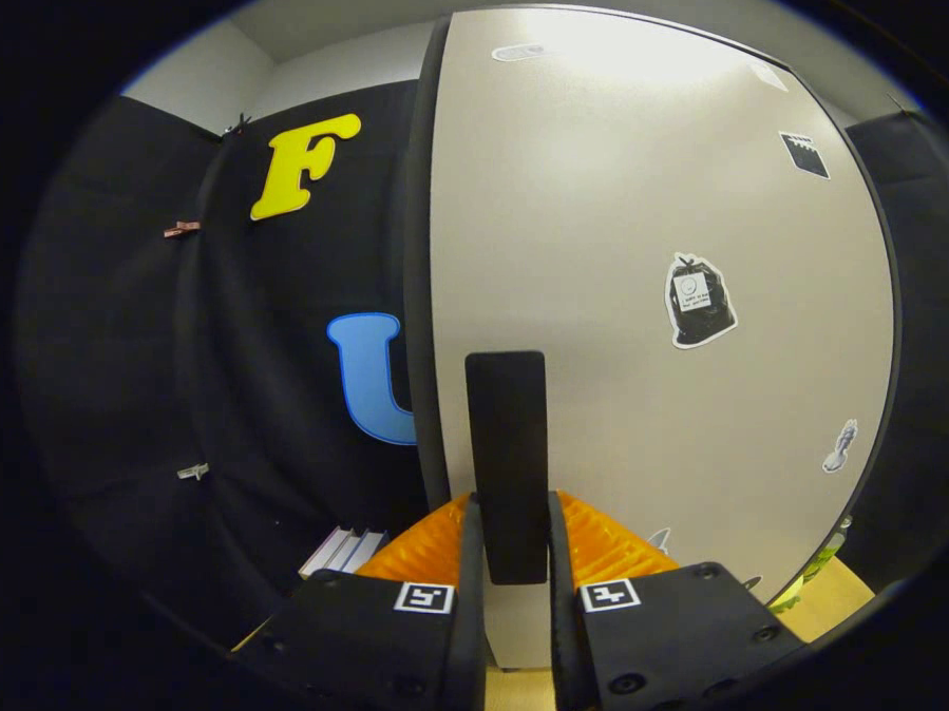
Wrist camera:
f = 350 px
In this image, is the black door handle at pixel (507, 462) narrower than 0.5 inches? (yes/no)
no
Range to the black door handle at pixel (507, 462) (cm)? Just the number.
13.2
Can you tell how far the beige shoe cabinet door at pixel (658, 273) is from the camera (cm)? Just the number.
15.4
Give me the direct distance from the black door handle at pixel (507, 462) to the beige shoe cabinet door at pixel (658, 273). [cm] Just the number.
12.0
